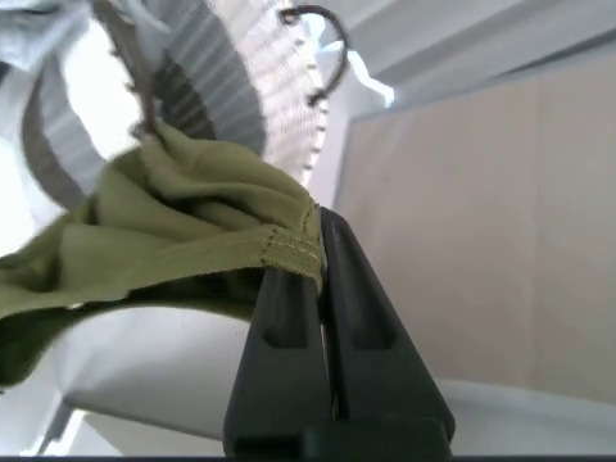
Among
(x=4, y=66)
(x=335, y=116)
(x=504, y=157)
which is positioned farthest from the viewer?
(x=335, y=116)

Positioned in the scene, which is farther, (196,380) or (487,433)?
(196,380)

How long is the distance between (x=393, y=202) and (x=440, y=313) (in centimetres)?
33.6

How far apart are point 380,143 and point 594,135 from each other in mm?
526

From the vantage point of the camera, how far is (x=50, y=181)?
665 mm

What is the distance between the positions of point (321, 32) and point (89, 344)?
1107 mm

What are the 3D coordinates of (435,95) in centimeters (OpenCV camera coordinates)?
(36.3, -38.8, 121.5)

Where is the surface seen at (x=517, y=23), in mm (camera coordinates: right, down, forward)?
(579, -575, 1186)

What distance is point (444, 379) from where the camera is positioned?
34.46 inches

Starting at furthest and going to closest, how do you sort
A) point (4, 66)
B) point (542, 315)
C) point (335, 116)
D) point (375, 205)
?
1. point (335, 116)
2. point (375, 205)
3. point (542, 315)
4. point (4, 66)

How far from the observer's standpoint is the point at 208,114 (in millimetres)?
802

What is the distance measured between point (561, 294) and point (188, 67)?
2.716 ft

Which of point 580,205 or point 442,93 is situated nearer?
point 580,205

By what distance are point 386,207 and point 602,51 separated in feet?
1.919

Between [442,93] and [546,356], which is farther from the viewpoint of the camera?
[442,93]

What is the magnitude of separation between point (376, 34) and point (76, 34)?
1.095 meters

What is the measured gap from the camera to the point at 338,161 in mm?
1322

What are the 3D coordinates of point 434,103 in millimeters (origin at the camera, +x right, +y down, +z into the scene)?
(357, -364, 1207)

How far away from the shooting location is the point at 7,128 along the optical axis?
70.4cm

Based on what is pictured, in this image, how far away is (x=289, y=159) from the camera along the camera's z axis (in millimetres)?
627

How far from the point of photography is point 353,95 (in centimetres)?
144.3

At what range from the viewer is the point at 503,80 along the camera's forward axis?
109.8 centimetres

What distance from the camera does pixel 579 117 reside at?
0.930 metres
